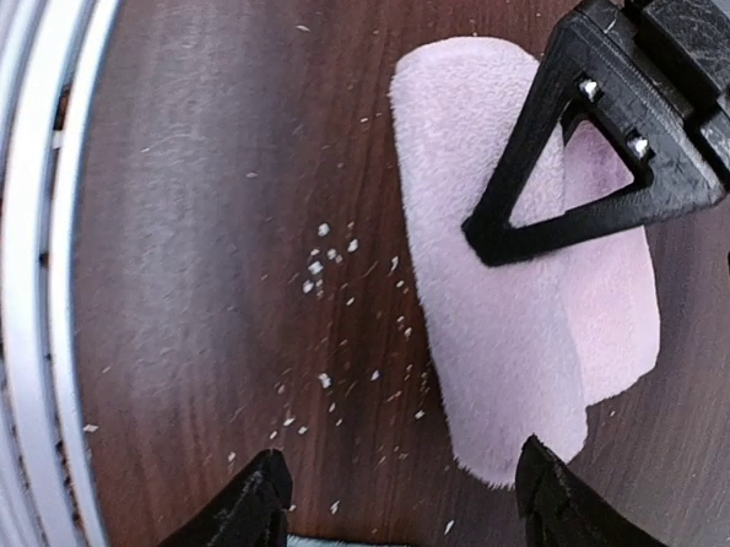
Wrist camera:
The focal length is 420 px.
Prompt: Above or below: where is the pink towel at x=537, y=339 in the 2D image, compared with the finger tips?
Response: In the 2D image, the pink towel at x=537, y=339 is above the finger tips.

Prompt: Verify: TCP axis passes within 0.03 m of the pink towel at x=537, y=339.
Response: no

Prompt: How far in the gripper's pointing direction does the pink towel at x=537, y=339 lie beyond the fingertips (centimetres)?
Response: 5 cm in the pointing direction.

